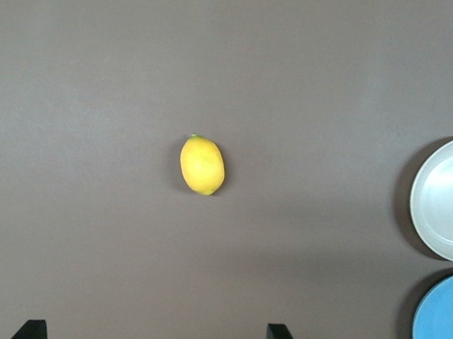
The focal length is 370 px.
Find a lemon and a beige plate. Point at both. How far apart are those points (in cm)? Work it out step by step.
Lemon: pixel (202, 166), depth ≈ 53.1 cm
Beige plate: pixel (451, 197), depth ≈ 57.5 cm
Difference across the image ≈ 39.3 cm
Depth difference = 57.5 − 53.1 = 4.4 cm
Distance = √(difference across the image² + depth difference²) = √(39.3² + 4.4²) = 39.5 cm
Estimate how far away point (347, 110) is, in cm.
57.5
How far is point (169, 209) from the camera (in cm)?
59.7
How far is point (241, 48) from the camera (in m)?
0.57
